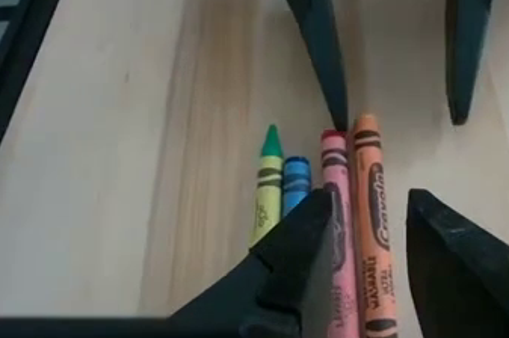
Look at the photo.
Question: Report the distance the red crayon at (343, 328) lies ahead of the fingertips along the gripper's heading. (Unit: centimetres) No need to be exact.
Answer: ~1 centimetre.

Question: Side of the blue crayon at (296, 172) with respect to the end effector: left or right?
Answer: Left.

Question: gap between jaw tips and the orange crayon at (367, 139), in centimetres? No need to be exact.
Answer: ~6 centimetres.

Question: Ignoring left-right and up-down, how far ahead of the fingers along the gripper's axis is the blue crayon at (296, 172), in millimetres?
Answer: ~50 millimetres.

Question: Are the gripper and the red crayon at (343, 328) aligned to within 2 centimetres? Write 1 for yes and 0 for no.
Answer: 0

